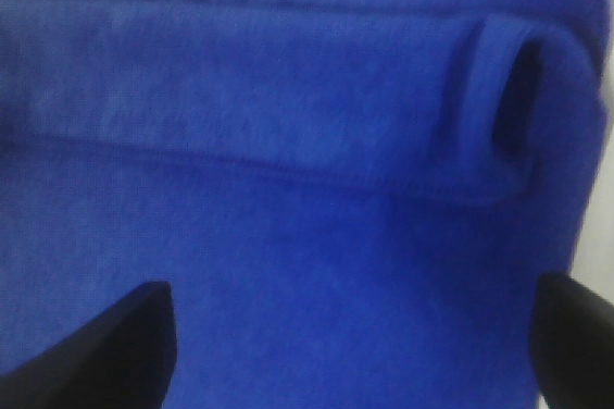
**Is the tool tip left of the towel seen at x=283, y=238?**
nope

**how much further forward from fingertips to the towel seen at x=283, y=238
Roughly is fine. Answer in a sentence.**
The fingertips would draw level with the towel seen at x=283, y=238 after a forward move of 8 cm.

